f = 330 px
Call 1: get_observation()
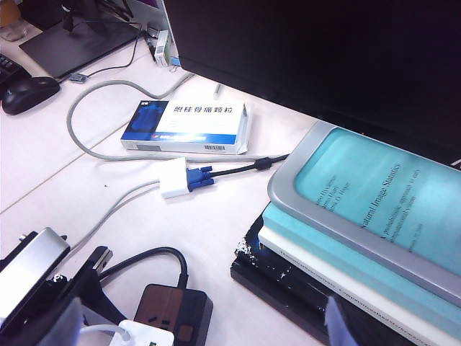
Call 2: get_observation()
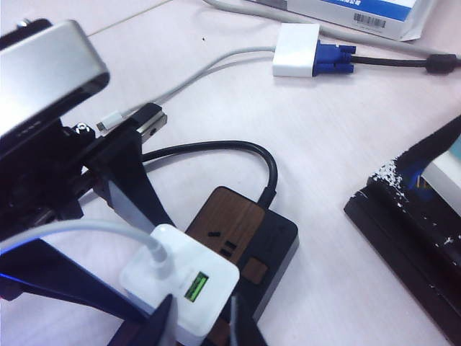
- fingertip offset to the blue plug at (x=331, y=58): 3.8 inches to the right; 0.4 inches up; 10.4 inches forward.
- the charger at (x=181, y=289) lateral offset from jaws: 0.7 inches to the left.
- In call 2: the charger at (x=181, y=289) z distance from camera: 6.1 inches.
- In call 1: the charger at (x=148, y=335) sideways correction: 2.4 inches to the left.
